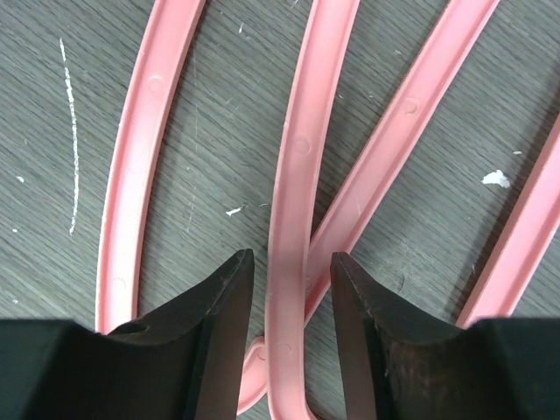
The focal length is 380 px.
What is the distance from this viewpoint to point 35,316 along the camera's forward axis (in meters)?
0.17

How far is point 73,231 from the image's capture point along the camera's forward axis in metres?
0.17

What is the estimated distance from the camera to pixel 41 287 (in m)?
0.17

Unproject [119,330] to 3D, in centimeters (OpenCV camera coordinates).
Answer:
(-3.1, 2.4, 7.5)

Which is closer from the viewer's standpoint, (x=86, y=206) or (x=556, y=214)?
(x=556, y=214)

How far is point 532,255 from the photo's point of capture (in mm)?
143

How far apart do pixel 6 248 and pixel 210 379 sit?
145 millimetres

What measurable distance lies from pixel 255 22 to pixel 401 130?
0.07m

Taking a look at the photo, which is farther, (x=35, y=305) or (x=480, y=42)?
(x=35, y=305)

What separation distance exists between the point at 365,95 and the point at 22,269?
16.5 cm

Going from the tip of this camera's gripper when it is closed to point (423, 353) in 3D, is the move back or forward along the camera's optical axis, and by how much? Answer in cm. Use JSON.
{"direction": "back", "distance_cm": 10.6}

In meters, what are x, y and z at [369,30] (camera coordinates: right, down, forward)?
(0.034, -0.068, 0.142)

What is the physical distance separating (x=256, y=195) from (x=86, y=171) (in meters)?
0.07

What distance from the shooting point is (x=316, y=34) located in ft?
0.44

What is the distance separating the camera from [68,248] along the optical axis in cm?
16.7

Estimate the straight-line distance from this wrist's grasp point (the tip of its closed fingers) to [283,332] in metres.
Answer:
0.03

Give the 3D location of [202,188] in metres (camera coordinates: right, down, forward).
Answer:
(-0.032, -0.009, 0.158)

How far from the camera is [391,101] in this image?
143mm

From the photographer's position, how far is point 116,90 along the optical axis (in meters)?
0.16

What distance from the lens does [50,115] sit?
0.527 ft

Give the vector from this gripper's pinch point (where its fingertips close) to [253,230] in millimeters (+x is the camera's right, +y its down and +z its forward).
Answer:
(-15, -11, 9)

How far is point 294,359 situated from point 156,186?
91mm

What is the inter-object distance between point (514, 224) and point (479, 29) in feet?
0.24

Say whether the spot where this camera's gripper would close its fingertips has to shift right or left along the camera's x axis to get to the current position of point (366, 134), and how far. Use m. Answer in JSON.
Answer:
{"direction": "right", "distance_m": 0.030}

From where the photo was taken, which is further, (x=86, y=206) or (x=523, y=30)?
(x=86, y=206)
